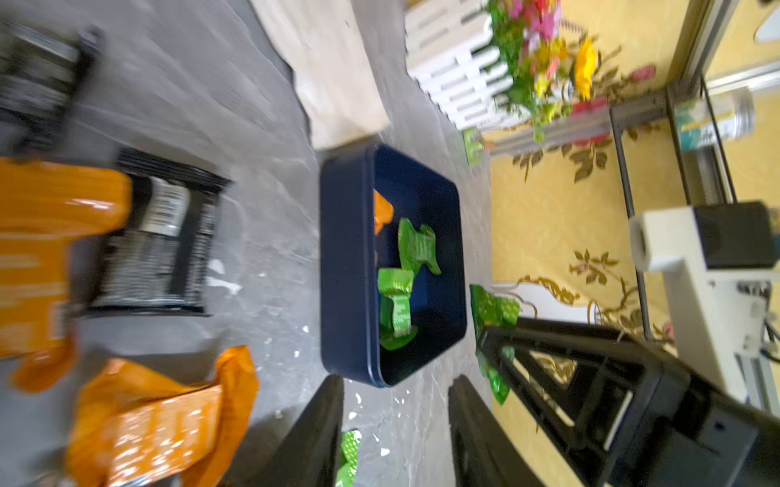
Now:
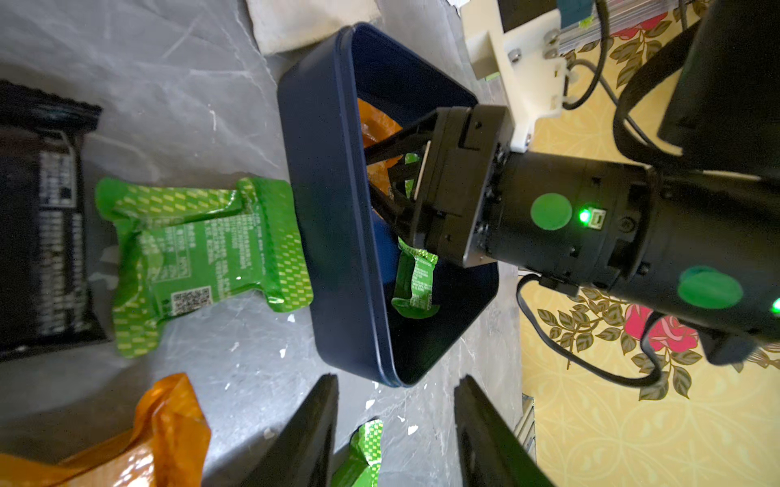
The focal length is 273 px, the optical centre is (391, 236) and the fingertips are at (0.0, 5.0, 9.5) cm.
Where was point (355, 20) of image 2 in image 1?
[374, 129]
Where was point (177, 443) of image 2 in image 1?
[235, 392]
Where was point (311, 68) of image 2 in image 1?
[345, 165]
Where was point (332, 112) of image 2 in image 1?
[355, 192]
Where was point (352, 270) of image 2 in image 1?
[355, 297]
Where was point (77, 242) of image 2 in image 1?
[208, 254]
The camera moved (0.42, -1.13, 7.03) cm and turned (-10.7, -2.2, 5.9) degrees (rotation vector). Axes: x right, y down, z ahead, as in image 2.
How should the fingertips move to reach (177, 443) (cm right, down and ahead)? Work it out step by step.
Match in image 1: (235, 392)
Lens distortion: small
Corrected for the turn = (235, 392) rotated by (10.7, 2.2, -5.9) degrees = (274, 341)
Parallax in y = 341 - 443 = -102 px
Pixels from centre = 341 - 236 = 105 px
Depth = (focal length * move down - pixels from centre * move ahead) / parallax = (273 * (-1.13) - 105 * 7.03) / (-102) = (-308.49 - 738.15) / (-102) = -1046.64 / (-102) = 10.3 cm
Right of the camera ~ -8.1 cm
Down from the camera ~ 7.4 cm
Offset = (right, down, depth) - fingertips = (-8.1, 7.4, 10.3) - (0.0, 5.0, 9.5) = (-8.1, 2.4, 0.8) cm
Is that point where the fingertips would close? no
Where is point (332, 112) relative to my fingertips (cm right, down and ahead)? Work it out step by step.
Match in image 1: (355, 192)
Lens distortion: small, but non-square pixels can throw off triangulation
Estimated depth ~ 13.5 cm
Right of the camera ~ -2.9 cm
Down from the camera ~ -5.8 cm
Offset = (right, down, depth) - fingertips = (-2.9, -5.8, 13.5) - (0.0, 5.0, 9.5) = (-2.9, -10.8, 4.0) cm
Is that point where the fingertips would close? no
